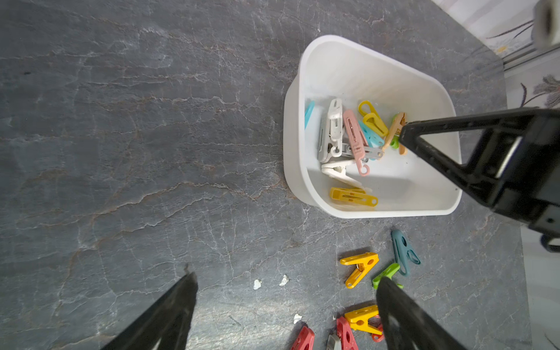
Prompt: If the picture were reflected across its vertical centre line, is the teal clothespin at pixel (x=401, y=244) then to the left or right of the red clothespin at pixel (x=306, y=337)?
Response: left

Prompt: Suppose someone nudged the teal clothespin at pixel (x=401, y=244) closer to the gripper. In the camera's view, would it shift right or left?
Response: left

